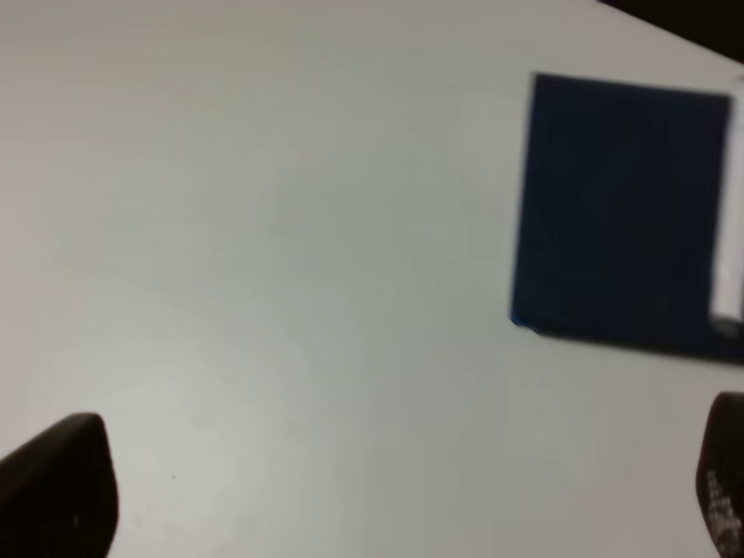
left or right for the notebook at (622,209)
right
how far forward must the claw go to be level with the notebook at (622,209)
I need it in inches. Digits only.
11.0
